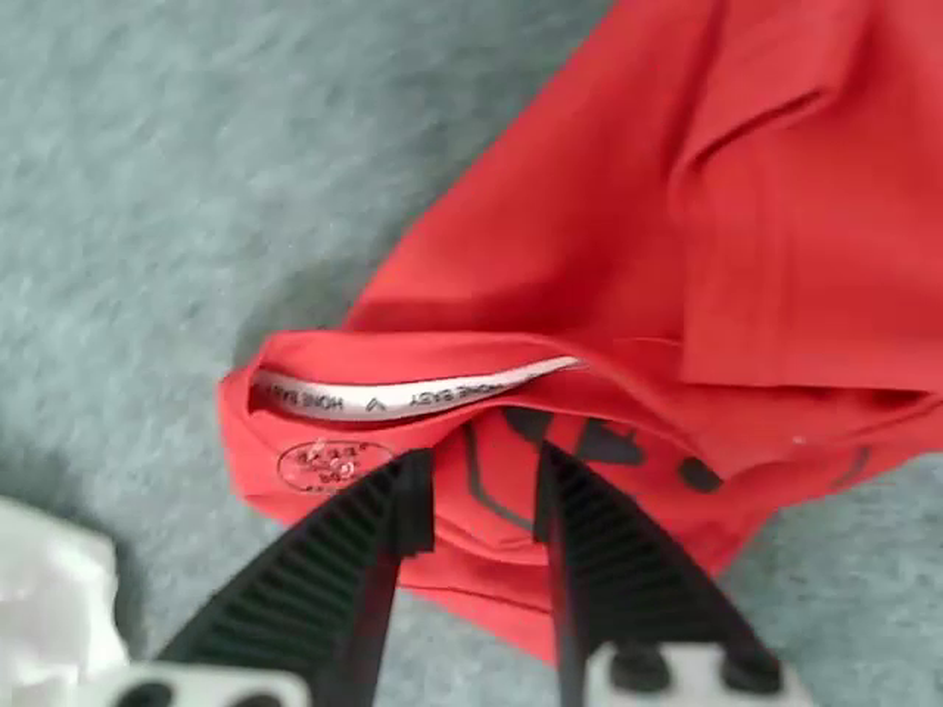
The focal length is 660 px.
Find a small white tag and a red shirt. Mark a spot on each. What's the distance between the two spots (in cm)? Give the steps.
Small white tag: at (321, 401), depth ≈ 17.1 cm
Red shirt: at (679, 283), depth ≈ 17.5 cm
Offset in the image plane ≈ 9.8 cm
Depth offset = 17.5 − 17.1 = 0.4 cm
Straight-line distance = √(offset in the image plane² + depth offset²) = √(9.8² + 0.4²) = 9.8 cm
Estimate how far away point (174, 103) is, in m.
0.199
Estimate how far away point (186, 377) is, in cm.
21.7
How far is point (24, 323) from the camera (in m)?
0.217
